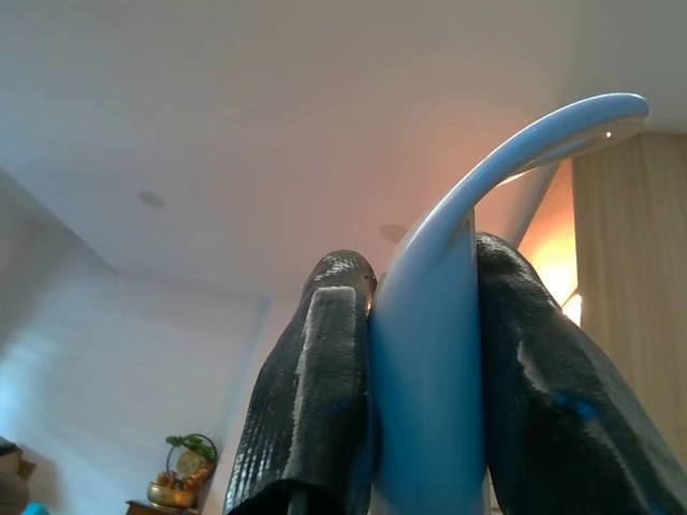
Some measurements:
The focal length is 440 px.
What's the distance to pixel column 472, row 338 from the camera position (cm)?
Pixel column 472, row 338 sits about 7.0 cm away.
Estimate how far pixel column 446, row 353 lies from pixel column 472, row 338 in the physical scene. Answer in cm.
They're about 0.5 cm apart.
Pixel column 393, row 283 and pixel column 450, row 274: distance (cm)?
Roughly 0.9 cm.
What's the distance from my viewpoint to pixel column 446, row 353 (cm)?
6.8 cm from the camera.
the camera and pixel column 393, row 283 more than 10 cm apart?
No.
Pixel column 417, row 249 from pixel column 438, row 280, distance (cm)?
The distance is about 0.6 cm.
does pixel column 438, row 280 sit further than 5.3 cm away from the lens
Yes.
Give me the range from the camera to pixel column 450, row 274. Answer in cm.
The depth is 7.1 cm.
